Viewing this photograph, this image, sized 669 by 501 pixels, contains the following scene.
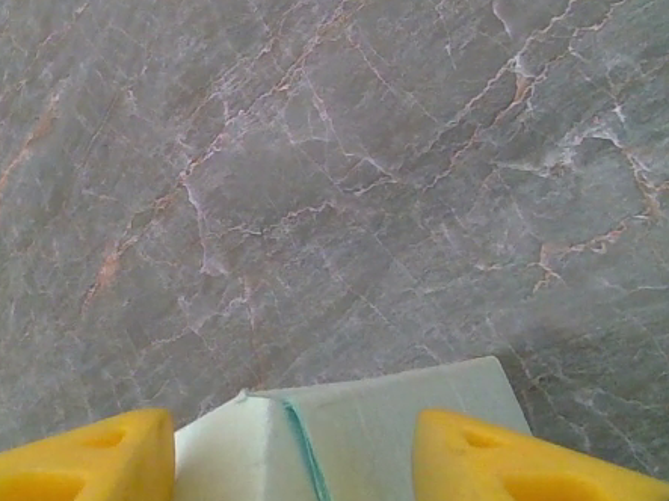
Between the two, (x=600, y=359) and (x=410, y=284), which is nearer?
(x=600, y=359)

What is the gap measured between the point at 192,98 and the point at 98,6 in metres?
0.09

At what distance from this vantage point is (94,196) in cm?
27.9

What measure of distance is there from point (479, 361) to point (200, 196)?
13.1 cm

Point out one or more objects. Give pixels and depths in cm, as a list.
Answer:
- single paper box [387,408]: 12.6 cm

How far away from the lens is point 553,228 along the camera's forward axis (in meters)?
0.17

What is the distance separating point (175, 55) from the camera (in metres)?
0.26

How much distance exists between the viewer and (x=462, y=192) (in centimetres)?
18.4

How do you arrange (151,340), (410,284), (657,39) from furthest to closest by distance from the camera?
(151,340) > (410,284) > (657,39)

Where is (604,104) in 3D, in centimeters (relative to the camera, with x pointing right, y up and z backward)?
(7.4, 4.0, -16.4)

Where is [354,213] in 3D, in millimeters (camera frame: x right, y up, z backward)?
(6, 13, -203)

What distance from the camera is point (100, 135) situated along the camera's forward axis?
0.918ft

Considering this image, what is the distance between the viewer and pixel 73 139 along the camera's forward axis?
291 mm

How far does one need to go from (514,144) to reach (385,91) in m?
0.05

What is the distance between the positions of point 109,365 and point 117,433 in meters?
0.20

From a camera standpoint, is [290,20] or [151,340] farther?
[151,340]

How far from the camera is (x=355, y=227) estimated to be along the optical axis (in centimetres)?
20.3

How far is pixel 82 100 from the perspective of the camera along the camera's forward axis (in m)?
0.29
